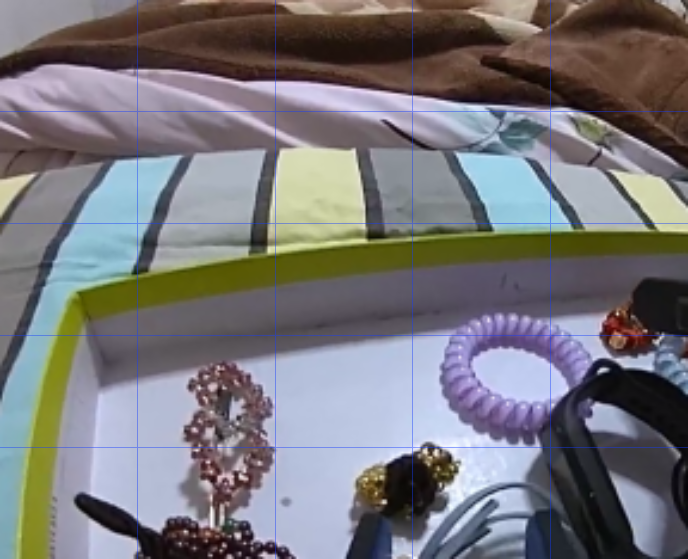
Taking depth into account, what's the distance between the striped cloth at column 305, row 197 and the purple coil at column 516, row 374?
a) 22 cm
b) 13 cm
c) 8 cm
b

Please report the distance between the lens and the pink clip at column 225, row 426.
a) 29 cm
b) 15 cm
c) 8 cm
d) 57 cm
b

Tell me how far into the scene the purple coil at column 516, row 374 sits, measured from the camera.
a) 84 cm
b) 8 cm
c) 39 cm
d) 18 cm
d

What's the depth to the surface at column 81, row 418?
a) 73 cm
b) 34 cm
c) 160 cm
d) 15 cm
d

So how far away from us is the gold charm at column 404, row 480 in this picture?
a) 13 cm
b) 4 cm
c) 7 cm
a

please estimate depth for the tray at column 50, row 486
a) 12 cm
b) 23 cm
a

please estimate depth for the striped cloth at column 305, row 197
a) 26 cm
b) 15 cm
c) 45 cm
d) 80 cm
a

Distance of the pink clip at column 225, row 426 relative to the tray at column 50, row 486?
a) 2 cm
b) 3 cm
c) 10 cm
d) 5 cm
d

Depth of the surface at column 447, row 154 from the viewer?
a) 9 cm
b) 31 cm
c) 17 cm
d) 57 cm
b

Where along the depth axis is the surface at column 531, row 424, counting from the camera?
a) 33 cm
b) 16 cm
b

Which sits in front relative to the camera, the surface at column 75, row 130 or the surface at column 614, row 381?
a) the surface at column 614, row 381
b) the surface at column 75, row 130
a

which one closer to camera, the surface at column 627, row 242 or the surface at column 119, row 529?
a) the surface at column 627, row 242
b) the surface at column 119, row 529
b

